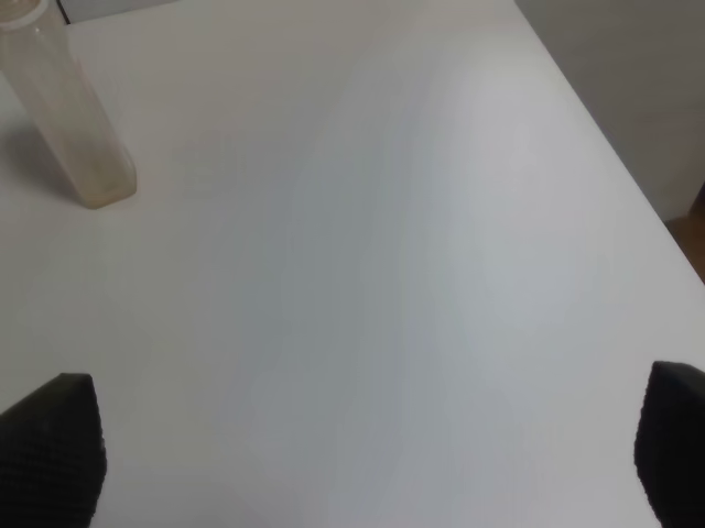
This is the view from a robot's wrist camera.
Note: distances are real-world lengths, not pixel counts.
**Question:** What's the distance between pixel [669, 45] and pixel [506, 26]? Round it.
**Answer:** 42 centimetres

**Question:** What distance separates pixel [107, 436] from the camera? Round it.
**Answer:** 37 centimetres

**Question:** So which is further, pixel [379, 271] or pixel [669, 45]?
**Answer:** pixel [669, 45]

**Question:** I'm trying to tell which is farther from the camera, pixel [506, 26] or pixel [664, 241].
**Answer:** pixel [506, 26]

